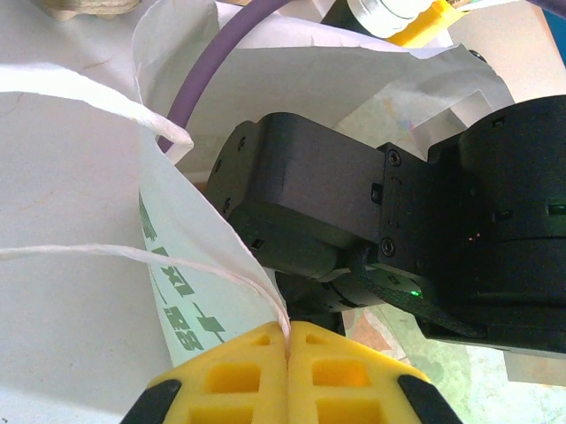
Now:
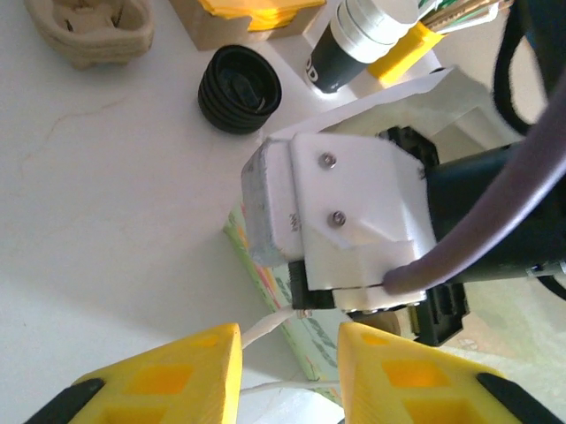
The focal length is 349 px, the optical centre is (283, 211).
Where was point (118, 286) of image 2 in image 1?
[98, 269]
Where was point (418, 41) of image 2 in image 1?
[437, 17]
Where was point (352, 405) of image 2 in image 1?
on the gripper
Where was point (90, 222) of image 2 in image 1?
[68, 197]
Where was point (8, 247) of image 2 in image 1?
out of view
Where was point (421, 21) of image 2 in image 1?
out of view
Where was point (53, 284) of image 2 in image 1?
[24, 265]
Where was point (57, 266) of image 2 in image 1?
[28, 244]
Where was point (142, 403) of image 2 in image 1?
on the gripper
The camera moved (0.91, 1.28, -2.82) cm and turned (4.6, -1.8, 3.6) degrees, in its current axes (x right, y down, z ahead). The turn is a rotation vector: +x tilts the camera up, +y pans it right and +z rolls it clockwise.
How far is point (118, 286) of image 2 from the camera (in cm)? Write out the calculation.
Match in image 1: (98, 269)
Lens distortion: small
With the camera's turn undone = (98, 269) rotated by (-4.6, 1.8, -3.6) degrees = (114, 308)
Shift in y = 308 - 286 = 22 px
Pixels from centre = 308 - 211 = 97 px
Depth = (focal length * move down - pixels from centre * move ahead) / shift = (349 * 1.28 - 97 * (-2.82)) / 22 = (446.72 - (-273.54)) / 22 = 720.26 / 22 = 32.7 cm
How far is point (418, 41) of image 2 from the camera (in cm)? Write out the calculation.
Match in image 1: (437, 17)
Lens distortion: small
With the camera's turn undone = (437, 17) rotated by (-4.6, 1.8, -3.6) degrees = (432, 41)
Shift in x = 432 - 418 = 14 px
Pixels from centre = 432 - 283 = 149 px
Depth = (focal length * move right - pixels from centre * move ahead) / shift = (349 * 0.91 - 149 * (-2.82)) / 14 = (317.59 - (-420.18)) / 14 = 737.77 / 14 = 52.7 cm
